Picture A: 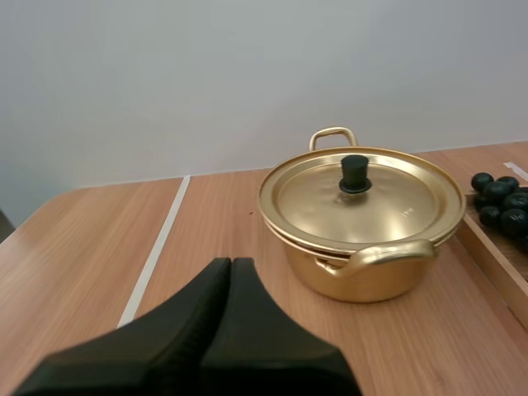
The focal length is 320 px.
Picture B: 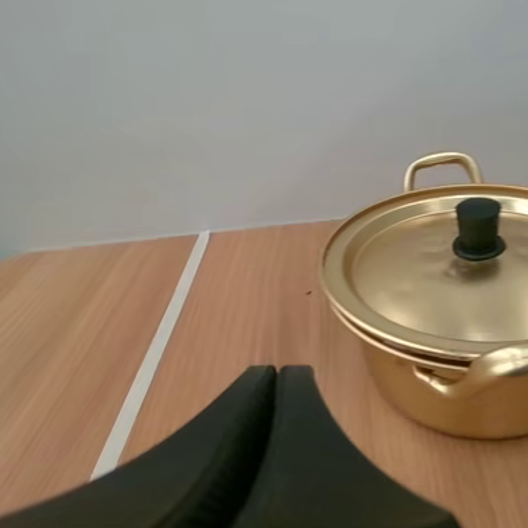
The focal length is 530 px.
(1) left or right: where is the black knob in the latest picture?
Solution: right
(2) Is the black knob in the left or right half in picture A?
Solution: right
